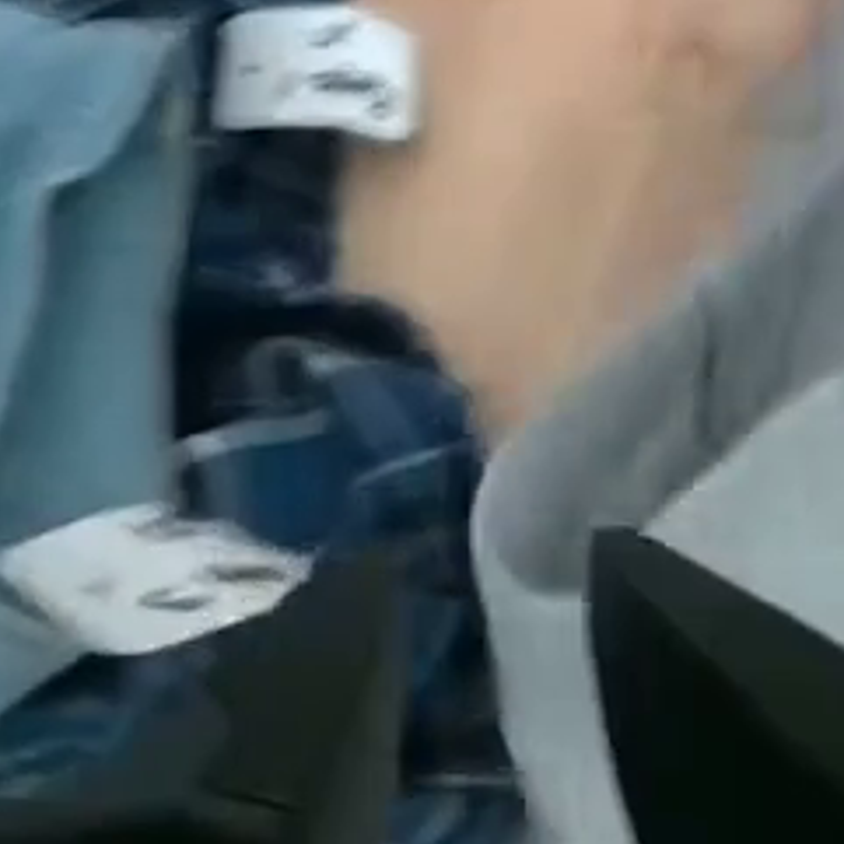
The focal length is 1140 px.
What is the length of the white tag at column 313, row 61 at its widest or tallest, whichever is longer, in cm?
5.0 cm or so.
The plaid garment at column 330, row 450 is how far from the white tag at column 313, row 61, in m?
Just about 0.119 m.
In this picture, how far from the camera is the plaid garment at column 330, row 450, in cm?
I'd estimate 21.6 cm.
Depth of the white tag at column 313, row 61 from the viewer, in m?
It's 0.287 m away.
